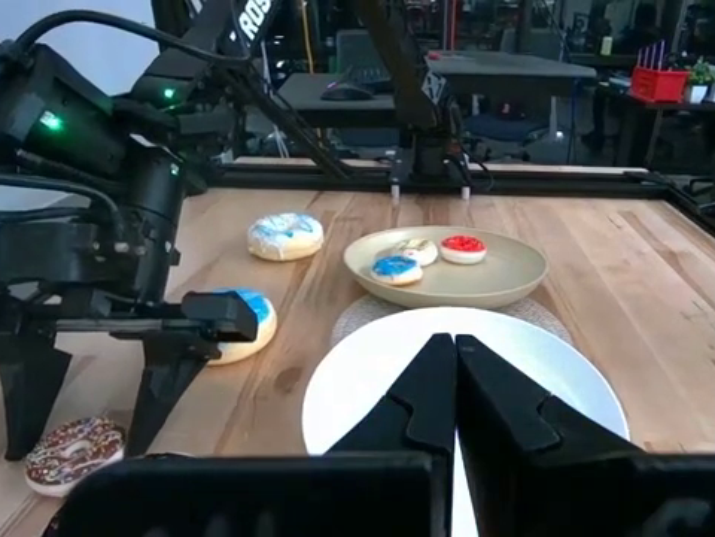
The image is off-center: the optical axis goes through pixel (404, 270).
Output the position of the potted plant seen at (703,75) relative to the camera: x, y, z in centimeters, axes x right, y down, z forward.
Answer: (140.2, -94.1, 231.8)
